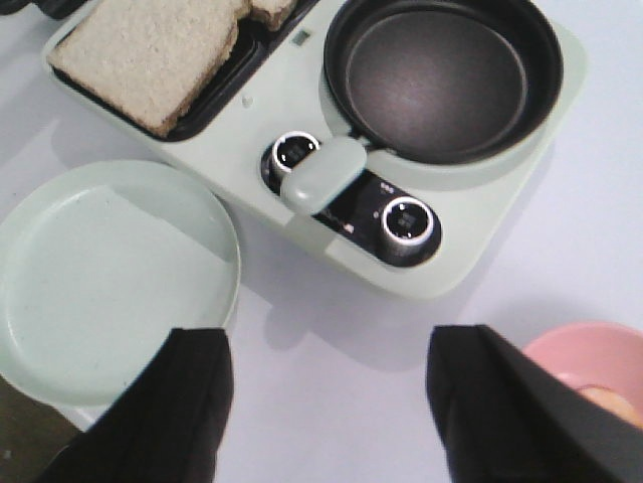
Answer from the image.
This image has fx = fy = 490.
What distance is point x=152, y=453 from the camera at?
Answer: 78 mm
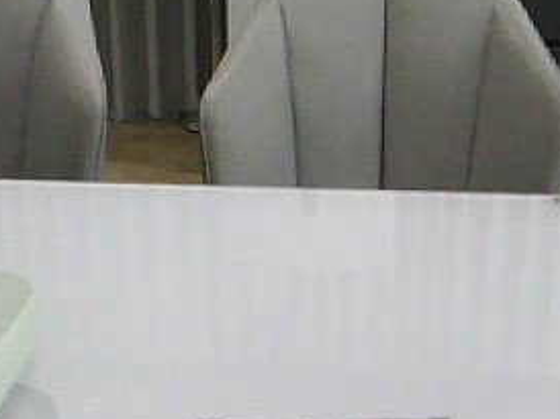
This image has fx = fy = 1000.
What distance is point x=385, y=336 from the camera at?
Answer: 640 mm
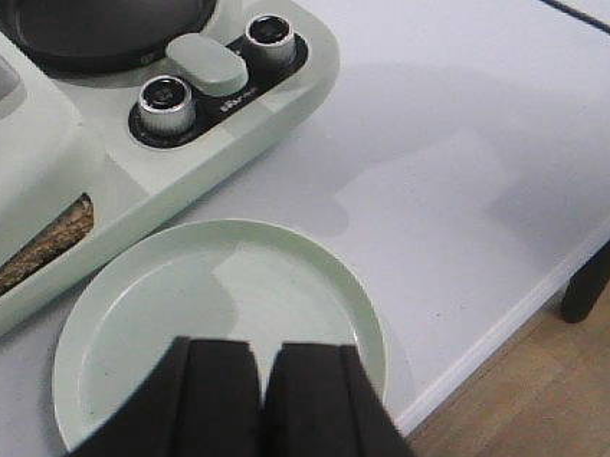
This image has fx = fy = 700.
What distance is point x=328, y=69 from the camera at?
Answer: 459 mm
